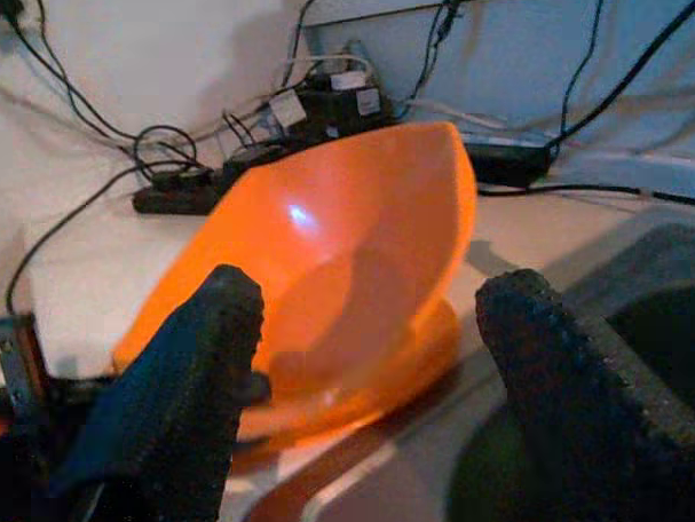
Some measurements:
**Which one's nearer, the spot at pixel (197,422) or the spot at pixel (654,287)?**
The spot at pixel (197,422).

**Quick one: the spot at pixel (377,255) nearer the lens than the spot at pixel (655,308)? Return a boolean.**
True

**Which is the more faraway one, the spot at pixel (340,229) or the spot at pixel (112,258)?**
The spot at pixel (112,258).

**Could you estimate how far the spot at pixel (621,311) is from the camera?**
About 12.5 inches.

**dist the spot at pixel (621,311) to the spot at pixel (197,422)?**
About 12.9 inches.

